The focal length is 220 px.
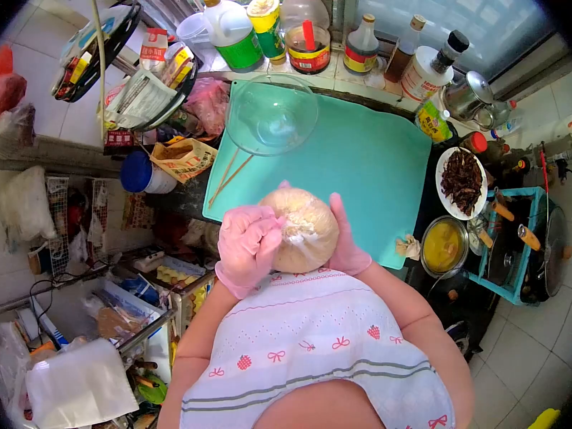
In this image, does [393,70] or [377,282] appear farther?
[393,70]

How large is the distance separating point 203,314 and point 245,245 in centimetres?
15.9

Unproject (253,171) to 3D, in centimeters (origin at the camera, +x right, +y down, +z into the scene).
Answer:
(-10.3, -13.7, 69.3)

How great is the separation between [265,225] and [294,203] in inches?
2.04

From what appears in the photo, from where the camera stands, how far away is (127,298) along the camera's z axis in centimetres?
64.5

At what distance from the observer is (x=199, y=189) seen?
2.346 ft

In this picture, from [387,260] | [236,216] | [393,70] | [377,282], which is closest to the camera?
[236,216]

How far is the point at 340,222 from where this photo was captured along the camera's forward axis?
32.9cm

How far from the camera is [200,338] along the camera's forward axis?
0.304 metres

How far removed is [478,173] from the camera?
488 mm

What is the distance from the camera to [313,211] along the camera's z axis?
0.297 m

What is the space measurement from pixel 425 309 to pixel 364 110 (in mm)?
591

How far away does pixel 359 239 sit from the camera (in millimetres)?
654

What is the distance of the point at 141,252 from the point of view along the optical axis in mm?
826

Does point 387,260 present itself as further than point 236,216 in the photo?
Yes

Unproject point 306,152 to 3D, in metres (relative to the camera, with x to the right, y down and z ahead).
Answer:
(0.062, -0.192, 0.661)

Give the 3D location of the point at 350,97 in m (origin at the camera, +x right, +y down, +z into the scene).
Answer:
(0.200, -0.365, 0.596)

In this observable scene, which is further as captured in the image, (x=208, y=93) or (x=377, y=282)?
(x=208, y=93)

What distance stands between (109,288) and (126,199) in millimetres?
468

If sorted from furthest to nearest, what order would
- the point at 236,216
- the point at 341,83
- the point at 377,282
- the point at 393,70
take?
the point at 341,83, the point at 393,70, the point at 377,282, the point at 236,216

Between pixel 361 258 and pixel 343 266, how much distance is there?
3.7 centimetres

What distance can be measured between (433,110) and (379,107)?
190mm

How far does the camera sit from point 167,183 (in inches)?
26.63
